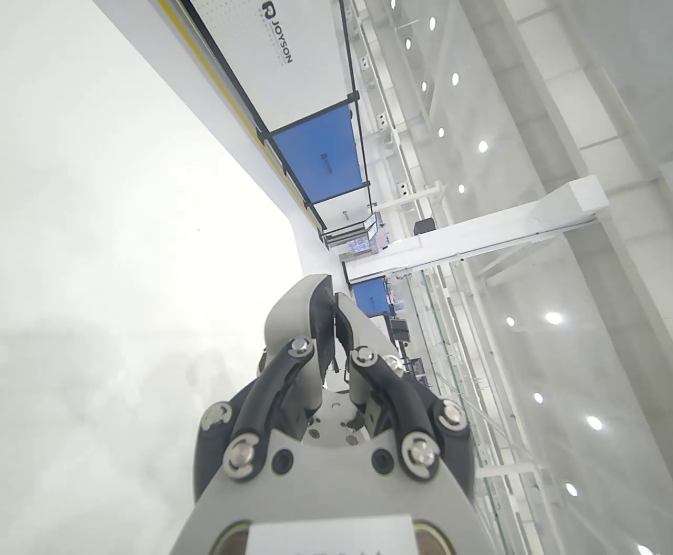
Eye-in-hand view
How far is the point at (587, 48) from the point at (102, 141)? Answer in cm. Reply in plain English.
Measured point to point, the point at (587, 48) and the point at (102, 141) are 401.4 centimetres apart.
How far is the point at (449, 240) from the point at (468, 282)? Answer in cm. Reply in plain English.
Measured point to point, the point at (449, 240) and the point at (468, 282) are 172.5 centimetres apart.
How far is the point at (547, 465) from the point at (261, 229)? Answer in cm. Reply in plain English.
Measured point to point, the point at (547, 465) and the point at (261, 229) are 563.0 centimetres apart.
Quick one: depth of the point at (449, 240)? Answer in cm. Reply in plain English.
Measured from the camera, the point at (449, 240) is 328.6 centimetres away.
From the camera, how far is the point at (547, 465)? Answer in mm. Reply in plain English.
The point at (547, 465) has a depth from the camera of 3688 millimetres.
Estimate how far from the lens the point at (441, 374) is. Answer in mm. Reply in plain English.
In this image, the depth of the point at (441, 374) is roughly 4847 millimetres.
